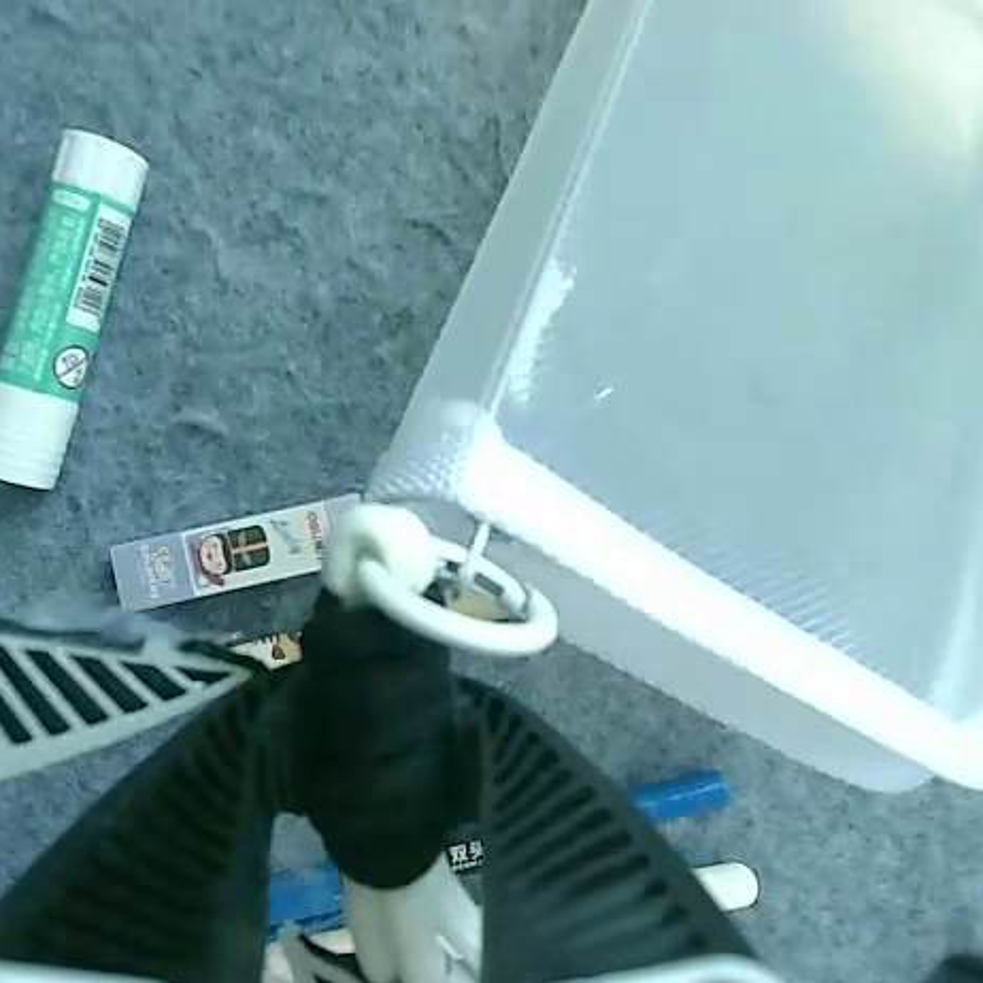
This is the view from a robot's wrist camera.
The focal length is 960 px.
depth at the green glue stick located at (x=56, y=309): 221 millimetres
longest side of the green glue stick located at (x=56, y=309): 83 millimetres
